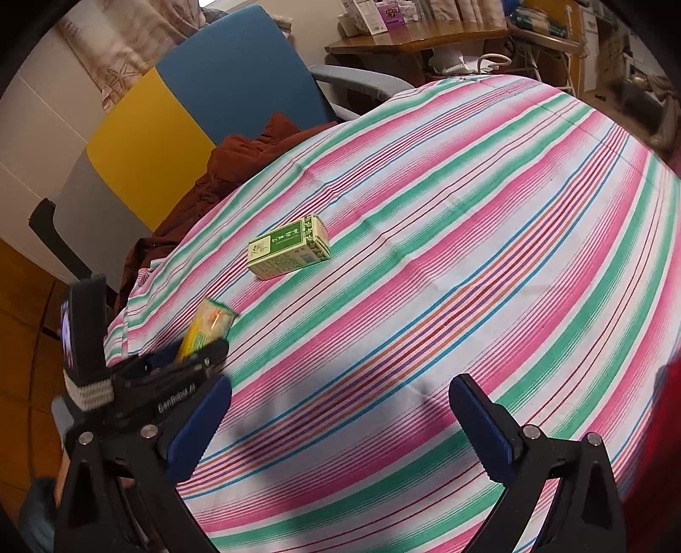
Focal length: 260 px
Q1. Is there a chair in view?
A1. Yes, there is

Q2. Measured from the camera, is pixel (165, 444) farther than the striped cloth located at (425, 255)? Reply YES or NO.
A2. NO

Q3. I'd like to know how much farther pixel (392, 190) is than pixel (311, 441) from where the camera is.
A3. 6.5 centimetres

Q4. Does pixel (331, 334) sit beyond the 10 centimetres mark from the camera? Reply YES or NO.
A4. YES

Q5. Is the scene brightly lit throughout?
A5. No, the edges are darker

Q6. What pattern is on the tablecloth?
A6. It has stripes in pink, green, blue and other colours on white.

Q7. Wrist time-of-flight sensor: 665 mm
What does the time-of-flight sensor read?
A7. The time-of-flight sensor reads 665 mm.

